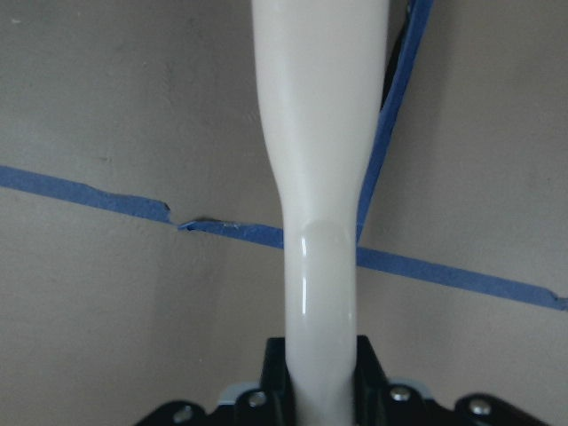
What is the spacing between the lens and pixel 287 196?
12.2 centimetres

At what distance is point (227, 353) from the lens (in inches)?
8.40

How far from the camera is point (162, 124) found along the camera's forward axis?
17.7 cm

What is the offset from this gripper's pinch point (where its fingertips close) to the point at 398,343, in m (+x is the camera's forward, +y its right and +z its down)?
(0.049, 0.046, 0.008)

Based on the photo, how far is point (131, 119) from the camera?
17.6 cm

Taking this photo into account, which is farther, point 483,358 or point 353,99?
point 483,358

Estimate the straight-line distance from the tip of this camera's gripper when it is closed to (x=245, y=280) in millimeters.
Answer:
56

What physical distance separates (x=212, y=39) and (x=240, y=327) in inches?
5.29

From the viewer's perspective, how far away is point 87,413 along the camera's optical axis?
22.7 cm

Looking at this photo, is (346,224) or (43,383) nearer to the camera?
(346,224)

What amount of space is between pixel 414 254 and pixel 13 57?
0.194 metres

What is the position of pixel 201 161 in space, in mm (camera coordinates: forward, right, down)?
(181, -37, -24)

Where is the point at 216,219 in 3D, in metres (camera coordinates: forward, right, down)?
(0.190, -0.032, 0.002)

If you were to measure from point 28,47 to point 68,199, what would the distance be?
0.213ft

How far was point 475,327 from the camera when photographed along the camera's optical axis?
20.6 centimetres

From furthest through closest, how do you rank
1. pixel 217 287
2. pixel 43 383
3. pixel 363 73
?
1. pixel 43 383
2. pixel 217 287
3. pixel 363 73

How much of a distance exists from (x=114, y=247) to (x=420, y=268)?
145mm

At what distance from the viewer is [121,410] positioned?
0.742 ft

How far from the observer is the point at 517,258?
19.4 centimetres

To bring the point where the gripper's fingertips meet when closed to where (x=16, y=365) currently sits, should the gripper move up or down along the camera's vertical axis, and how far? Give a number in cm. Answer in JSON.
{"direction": "down", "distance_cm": 2.2}

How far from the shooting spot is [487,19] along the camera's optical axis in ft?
0.528

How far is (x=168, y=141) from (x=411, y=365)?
164 millimetres

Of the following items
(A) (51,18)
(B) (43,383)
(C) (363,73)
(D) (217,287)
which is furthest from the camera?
(B) (43,383)

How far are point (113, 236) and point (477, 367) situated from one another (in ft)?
0.638

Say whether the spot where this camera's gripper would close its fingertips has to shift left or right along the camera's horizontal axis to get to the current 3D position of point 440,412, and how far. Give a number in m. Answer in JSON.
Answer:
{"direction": "right", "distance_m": 0.030}

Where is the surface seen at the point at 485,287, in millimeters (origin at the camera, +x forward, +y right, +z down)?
(199, 97, 36)

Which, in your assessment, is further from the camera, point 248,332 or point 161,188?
point 248,332
